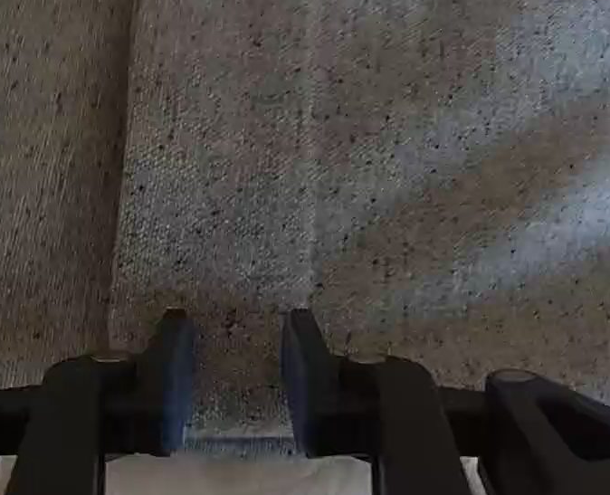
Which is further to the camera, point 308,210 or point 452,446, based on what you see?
point 308,210

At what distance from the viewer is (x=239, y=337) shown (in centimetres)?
16.2

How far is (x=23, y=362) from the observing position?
0.509 feet

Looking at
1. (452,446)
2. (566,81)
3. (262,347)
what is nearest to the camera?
(452,446)

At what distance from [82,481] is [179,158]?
111mm

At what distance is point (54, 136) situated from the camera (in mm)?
165

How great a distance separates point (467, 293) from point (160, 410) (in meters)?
0.110

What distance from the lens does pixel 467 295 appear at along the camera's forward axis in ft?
0.605

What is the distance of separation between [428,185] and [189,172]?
6.6 centimetres

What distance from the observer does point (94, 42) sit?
17.1 centimetres

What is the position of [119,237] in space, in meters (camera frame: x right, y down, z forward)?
(-0.045, -0.002, 0.161)

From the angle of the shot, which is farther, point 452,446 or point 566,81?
point 566,81

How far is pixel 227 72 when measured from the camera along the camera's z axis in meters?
0.175

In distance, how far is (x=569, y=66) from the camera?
20.3 centimetres

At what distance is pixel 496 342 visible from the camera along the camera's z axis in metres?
0.184

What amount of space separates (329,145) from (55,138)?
7.3cm

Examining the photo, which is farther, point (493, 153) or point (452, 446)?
point (493, 153)

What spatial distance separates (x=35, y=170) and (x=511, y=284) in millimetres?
135

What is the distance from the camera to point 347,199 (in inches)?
7.04

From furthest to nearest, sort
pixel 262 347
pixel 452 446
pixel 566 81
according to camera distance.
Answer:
pixel 566 81 > pixel 262 347 > pixel 452 446

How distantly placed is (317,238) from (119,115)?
0.061m

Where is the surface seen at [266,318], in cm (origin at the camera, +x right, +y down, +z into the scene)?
(-0.9, 1.7, 16.5)

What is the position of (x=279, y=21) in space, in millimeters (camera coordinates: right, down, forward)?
(-7, -63, 181)
